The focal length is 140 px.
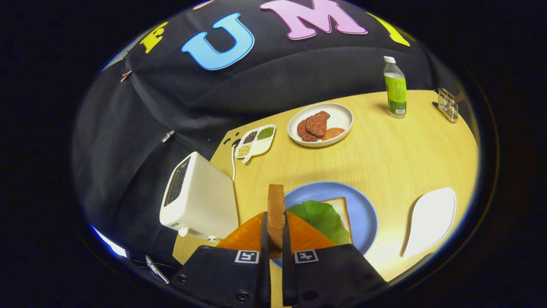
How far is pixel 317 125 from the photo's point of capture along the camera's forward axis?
38.9 cm

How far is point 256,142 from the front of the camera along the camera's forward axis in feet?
1.642

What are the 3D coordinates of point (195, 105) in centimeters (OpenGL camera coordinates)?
(-46.1, 35.3, -64.1)

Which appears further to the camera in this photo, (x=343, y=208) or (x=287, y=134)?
(x=287, y=134)

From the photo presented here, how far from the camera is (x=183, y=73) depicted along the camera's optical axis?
1.492 ft

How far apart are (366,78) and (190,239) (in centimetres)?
97.0

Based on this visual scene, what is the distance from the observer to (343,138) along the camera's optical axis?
0.345 meters

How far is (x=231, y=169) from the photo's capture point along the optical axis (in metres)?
0.478

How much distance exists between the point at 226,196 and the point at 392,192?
1.214 ft

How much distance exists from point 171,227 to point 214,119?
70.4 centimetres

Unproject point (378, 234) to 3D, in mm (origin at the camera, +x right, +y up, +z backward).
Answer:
(175, -149, -159)

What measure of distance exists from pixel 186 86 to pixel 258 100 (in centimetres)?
41.9

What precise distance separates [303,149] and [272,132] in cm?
15.8

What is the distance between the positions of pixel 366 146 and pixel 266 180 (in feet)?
0.919

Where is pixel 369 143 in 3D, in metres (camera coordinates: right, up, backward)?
(0.228, 0.046, -0.294)

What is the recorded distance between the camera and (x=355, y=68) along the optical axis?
37.5 cm

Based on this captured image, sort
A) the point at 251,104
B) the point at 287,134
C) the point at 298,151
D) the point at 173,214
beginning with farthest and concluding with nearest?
1. the point at 251,104
2. the point at 287,134
3. the point at 298,151
4. the point at 173,214

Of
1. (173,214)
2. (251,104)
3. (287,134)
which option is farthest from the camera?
(251,104)

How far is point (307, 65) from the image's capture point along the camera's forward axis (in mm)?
420

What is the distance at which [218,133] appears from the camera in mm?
821

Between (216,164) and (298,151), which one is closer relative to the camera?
(298,151)

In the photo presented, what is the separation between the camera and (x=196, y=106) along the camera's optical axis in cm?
65.0
